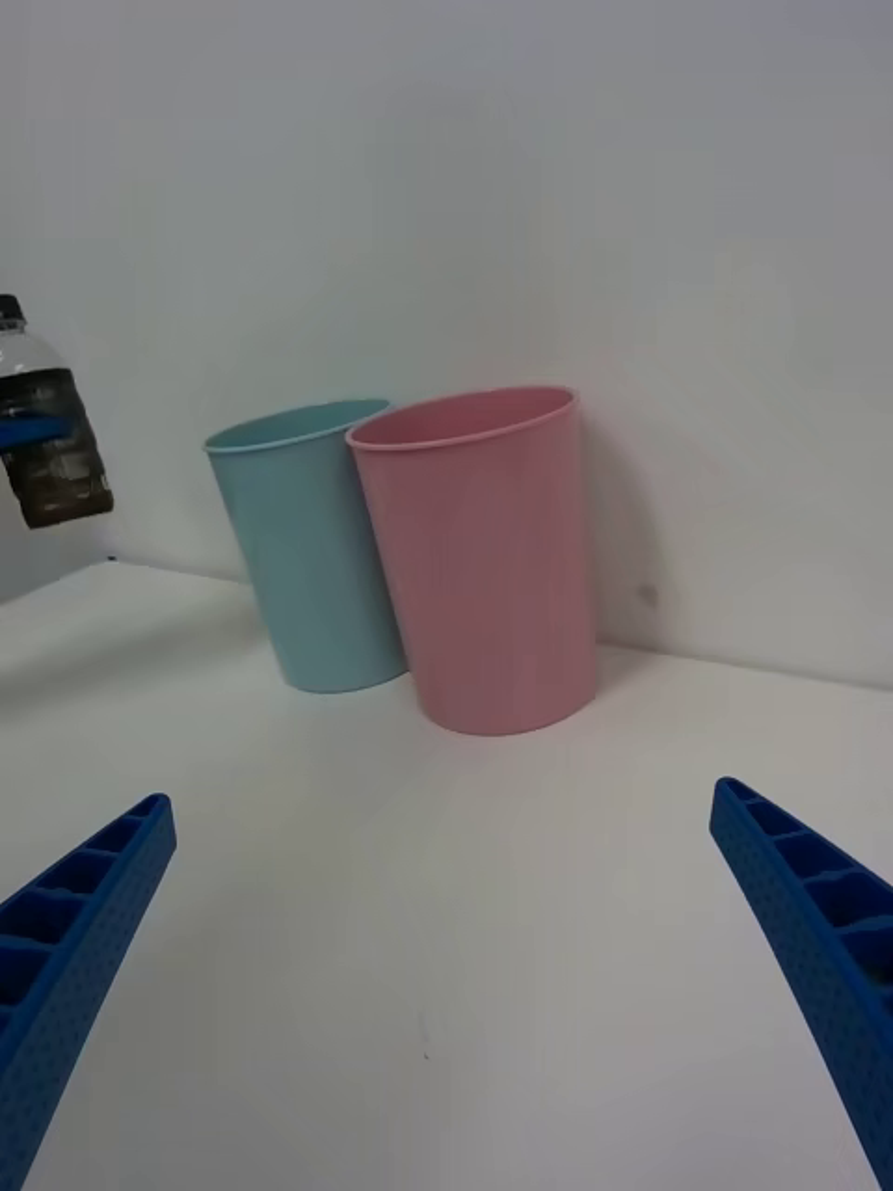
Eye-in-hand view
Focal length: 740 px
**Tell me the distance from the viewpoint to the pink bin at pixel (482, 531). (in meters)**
0.464

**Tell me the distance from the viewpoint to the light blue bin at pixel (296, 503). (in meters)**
0.559

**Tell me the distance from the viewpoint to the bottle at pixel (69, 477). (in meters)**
0.524

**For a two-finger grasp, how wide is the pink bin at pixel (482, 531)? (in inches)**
5.6

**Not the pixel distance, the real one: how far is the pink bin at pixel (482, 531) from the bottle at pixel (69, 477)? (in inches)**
11.9

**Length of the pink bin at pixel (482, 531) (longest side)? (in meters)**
0.270

